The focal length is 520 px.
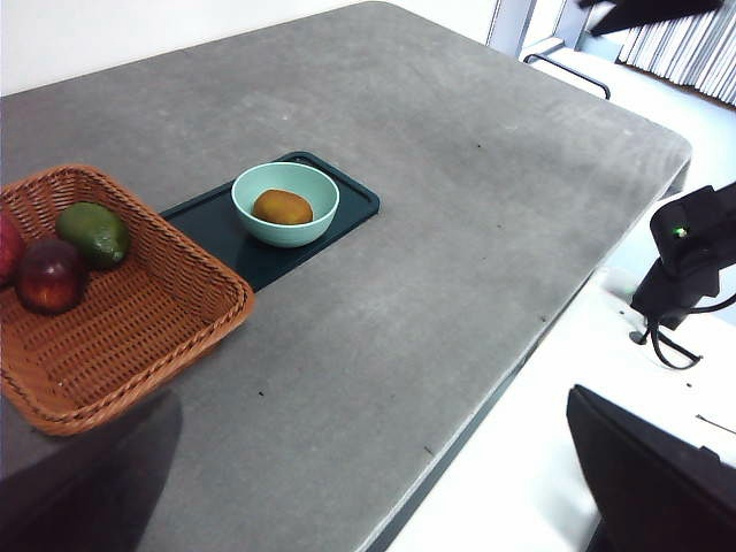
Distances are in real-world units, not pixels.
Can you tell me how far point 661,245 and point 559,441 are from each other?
233 mm

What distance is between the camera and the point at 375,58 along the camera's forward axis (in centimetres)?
101.9

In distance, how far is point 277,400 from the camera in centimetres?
47.2

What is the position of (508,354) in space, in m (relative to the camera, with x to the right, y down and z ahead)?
(0.138, 0.082, 0.547)

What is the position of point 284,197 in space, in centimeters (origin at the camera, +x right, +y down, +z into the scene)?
(-10.6, -9.2, 60.3)

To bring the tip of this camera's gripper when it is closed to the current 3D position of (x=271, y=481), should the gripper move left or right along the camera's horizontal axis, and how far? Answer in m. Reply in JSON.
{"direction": "left", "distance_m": 0.085}

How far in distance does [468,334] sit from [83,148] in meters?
0.553

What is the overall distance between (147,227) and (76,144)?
0.272m

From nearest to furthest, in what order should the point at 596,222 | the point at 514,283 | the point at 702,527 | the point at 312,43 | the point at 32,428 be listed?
the point at 702,527, the point at 32,428, the point at 514,283, the point at 596,222, the point at 312,43

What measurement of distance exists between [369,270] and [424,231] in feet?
0.353

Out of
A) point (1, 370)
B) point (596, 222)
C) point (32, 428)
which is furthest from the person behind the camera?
point (596, 222)

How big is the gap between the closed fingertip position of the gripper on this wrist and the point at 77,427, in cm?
33.7

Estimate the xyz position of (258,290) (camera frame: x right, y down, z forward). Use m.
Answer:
(-0.128, 0.015, 0.563)

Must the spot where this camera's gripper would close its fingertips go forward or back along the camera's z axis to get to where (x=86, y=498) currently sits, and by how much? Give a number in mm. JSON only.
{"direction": "back", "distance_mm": 34}

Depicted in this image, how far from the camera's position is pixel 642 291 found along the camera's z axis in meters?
0.604

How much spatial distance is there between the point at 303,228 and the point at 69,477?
490 mm

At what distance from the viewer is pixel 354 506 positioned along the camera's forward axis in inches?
16.40

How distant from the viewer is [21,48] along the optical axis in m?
0.734

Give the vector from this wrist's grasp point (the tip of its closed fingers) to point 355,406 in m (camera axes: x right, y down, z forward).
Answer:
(-0.020, 0.090, 0.355)

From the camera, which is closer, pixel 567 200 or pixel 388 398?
pixel 388 398

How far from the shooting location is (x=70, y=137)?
2.310 ft

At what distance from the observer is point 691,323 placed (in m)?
0.608

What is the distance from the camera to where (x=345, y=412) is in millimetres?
473

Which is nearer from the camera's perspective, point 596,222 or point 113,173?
point 113,173

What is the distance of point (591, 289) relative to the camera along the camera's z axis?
633 mm

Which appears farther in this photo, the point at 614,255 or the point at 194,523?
the point at 614,255

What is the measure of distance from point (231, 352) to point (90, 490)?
42.3 cm
